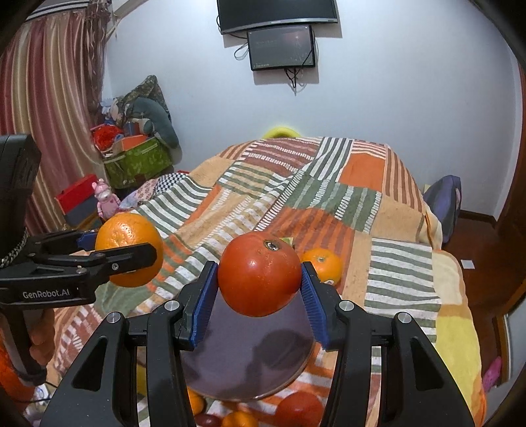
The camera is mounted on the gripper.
direction to move the patchwork cloth at (346, 196) to reach the large tomato at (260, 269), left or right: left
If the robot picked up the purple plate at (245, 358), it would carry it to the patchwork cloth at (346, 196) by moving it to the right in the frame.
Compared with the purple plate at (245, 358), the patchwork cloth at (346, 196) is, in distance from the camera, farther.
